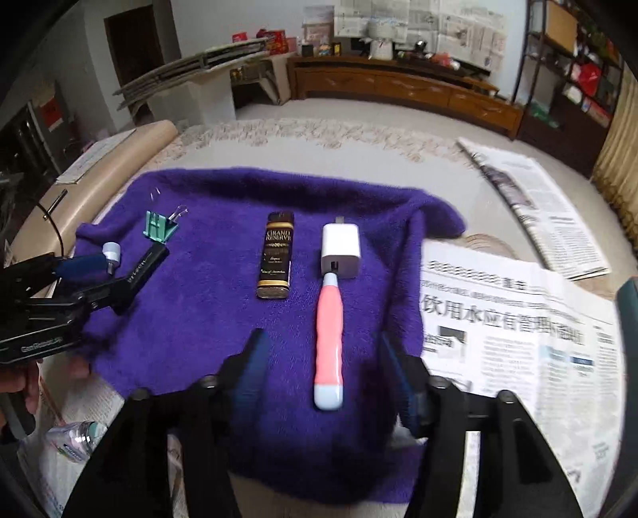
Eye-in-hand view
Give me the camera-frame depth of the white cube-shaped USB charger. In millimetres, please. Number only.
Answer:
158
